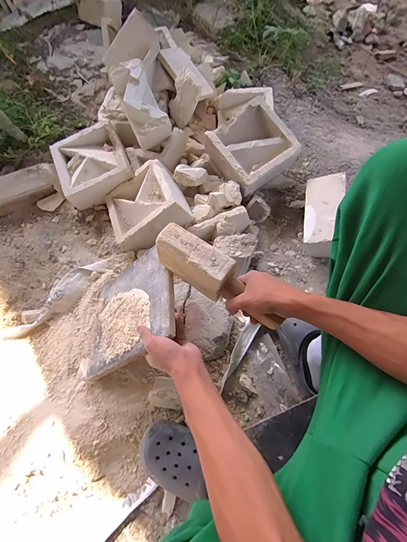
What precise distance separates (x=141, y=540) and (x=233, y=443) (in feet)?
1.38

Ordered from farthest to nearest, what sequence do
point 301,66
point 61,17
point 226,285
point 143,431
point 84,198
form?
point 61,17 > point 301,66 > point 84,198 > point 143,431 > point 226,285

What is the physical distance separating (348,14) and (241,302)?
1.89 metres

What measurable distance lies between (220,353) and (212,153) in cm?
55.3

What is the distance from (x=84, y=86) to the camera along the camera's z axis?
1.11 meters

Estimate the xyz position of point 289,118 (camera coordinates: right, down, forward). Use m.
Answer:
(0.300, -0.528, 0.974)

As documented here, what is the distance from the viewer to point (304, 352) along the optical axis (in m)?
0.59

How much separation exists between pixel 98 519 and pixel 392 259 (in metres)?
0.73

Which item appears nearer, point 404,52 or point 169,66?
point 169,66

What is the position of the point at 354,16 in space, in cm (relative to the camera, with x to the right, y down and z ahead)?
(80.1, -135.5, 149.1)

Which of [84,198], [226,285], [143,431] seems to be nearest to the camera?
[226,285]

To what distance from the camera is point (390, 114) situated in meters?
1.24

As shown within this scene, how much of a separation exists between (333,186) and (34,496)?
0.98 metres

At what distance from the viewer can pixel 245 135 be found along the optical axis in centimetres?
81.3

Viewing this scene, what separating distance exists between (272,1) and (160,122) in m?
0.89

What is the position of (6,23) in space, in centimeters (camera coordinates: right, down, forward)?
(-88.4, -111.1, 125.6)

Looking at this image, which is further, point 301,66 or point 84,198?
point 301,66

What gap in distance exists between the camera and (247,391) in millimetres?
655

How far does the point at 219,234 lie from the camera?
0.75m

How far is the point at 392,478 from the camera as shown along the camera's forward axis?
274mm

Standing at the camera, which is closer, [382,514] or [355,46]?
[382,514]

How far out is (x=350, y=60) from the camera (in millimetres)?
1438

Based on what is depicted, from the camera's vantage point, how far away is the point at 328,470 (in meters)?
0.34
